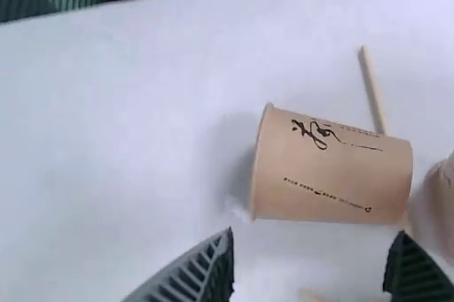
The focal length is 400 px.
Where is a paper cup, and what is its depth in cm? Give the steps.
Position in the image: (321, 169)
Endpoints: (254, 160), (409, 182)
Size in the image = sqrt((409 - 254)^2 + (182 - 160)^2) = 157 px
Actual size ≈ 8.2 cm
Depth = focal length * actual size / size in the image = 400 * 8.2 / 157 = 20.9 cm
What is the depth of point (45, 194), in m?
0.272
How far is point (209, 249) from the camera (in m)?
0.124
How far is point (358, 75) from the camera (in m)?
0.264
